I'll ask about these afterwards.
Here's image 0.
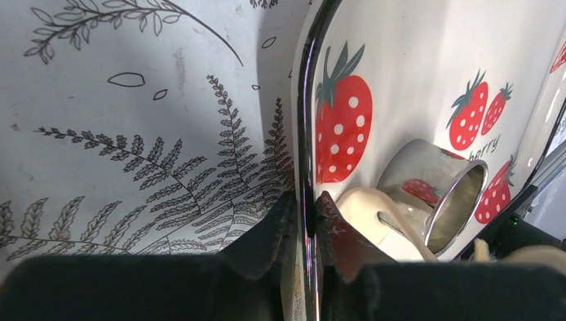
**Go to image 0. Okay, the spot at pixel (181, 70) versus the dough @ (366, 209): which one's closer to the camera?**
Pretty sure it's the spot at pixel (181, 70).

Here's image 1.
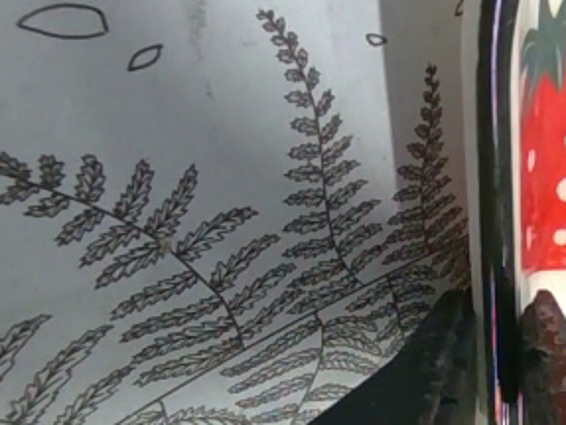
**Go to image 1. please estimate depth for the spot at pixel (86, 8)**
The spot at pixel (86, 8) sits about 97 millimeters away.

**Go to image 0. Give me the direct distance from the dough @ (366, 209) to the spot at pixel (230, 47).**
About 111 millimeters, straight-line.

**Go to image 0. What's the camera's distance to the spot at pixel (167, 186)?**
It's 112 millimeters away.

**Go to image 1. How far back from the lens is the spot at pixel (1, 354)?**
111 millimeters from the camera.

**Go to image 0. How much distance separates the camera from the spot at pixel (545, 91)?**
I'd estimate 320 millimeters.

